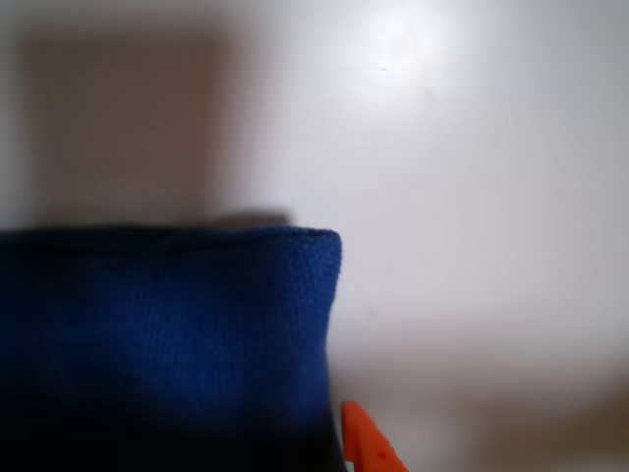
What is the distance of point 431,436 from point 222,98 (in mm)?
178

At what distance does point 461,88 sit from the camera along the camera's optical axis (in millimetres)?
107

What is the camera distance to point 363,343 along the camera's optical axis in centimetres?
14.1

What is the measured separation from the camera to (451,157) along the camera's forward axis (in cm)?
11.4

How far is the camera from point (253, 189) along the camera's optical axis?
0.111m

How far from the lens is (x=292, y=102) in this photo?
102mm

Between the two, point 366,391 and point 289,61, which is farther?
point 366,391

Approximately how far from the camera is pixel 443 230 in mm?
123

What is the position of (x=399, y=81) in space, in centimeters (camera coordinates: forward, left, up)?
(10.4, -2.6, 4.9)

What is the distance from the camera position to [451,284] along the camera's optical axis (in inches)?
5.23

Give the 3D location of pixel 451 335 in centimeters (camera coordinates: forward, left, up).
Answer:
(14.4, -5.8, -4.0)

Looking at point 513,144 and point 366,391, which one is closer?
point 513,144

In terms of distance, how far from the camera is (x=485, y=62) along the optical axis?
0.105m

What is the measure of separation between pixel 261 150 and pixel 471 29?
0.235ft

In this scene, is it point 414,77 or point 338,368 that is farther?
point 338,368

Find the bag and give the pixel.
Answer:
(167, 344)

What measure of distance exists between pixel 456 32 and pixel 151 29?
0.086m
